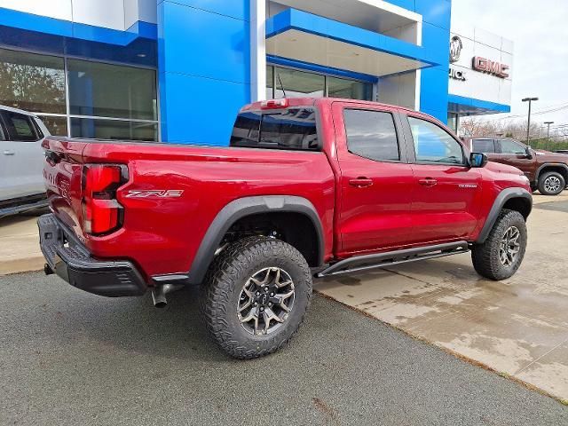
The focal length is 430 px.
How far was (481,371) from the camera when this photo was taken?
9.34 feet

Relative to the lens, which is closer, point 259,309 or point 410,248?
point 259,309

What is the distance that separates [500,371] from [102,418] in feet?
8.04

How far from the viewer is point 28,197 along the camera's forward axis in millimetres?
7016

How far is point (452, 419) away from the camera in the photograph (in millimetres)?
2332

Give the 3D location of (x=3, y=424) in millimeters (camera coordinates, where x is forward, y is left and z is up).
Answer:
(2205, 1435, -1082)

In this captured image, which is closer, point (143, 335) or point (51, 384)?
point (51, 384)

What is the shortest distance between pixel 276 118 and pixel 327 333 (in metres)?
1.91

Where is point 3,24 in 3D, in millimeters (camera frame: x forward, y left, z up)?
(8344, 5414, 3646)

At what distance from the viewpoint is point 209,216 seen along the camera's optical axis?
104 inches

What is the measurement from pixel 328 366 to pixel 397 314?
3.84 ft

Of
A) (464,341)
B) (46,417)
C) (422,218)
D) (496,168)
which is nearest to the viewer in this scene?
(46,417)

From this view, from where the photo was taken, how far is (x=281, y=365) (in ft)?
9.46

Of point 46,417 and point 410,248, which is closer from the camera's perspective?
point 46,417

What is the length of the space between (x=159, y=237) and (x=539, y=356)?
2737 mm

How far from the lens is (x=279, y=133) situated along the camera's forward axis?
12.6 ft

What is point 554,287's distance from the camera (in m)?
4.63

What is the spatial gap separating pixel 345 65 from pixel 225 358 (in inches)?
514

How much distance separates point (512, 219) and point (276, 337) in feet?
10.6

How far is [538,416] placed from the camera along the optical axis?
7.79 ft

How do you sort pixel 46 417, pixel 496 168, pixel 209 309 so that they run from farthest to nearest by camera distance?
pixel 496 168 → pixel 209 309 → pixel 46 417

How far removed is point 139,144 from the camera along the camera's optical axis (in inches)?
99.4

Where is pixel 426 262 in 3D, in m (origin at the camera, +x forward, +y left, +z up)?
(5.63, -1.86, -0.64)
